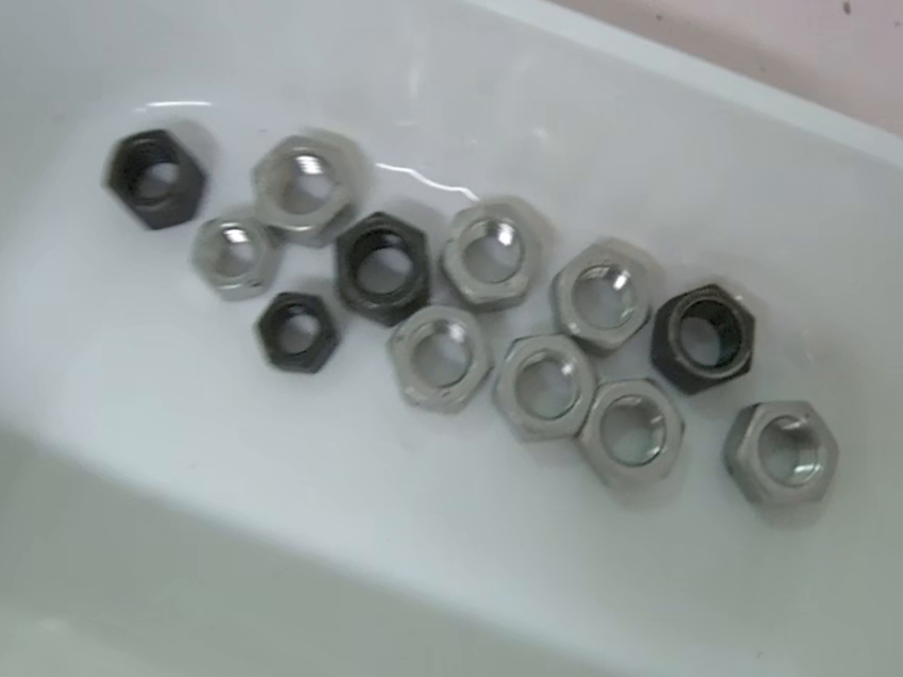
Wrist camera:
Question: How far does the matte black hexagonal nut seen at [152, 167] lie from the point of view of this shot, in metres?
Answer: Approximately 0.192 metres.

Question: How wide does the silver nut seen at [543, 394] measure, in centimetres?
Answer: 2.7 centimetres or so.

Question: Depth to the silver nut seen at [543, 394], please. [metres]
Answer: About 0.188 metres from the camera.

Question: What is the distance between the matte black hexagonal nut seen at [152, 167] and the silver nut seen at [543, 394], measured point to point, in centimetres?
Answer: That's roughly 11.9 centimetres.

